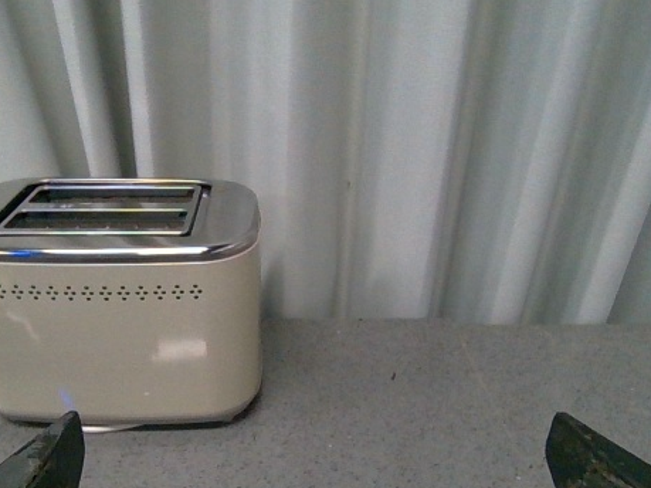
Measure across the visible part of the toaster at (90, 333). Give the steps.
Real size: about 21.9 cm
Edges: (90, 179), (90, 424)
Size in pixels = 424 - 179 = 245 px
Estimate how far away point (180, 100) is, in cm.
58.5
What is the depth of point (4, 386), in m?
0.473
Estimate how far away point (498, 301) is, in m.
0.653
